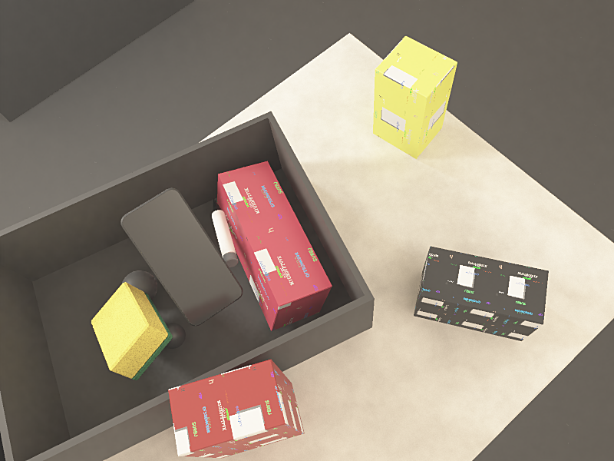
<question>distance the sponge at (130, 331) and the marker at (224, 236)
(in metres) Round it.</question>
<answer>Roughly 0.15 metres.</answer>
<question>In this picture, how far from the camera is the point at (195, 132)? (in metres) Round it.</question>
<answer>Roughly 1.81 metres.</answer>
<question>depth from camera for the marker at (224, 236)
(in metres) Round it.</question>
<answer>Roughly 0.62 metres.</answer>
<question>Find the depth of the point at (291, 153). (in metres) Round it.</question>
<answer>Roughly 0.60 metres.</answer>
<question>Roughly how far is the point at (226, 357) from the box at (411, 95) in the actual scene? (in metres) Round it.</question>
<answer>Roughly 0.38 metres.</answer>
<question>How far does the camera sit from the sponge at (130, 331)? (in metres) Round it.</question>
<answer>Roughly 0.55 metres.</answer>
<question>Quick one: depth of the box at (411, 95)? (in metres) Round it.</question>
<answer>Roughly 0.61 metres.</answer>
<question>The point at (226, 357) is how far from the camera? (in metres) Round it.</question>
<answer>Roughly 0.63 metres.</answer>
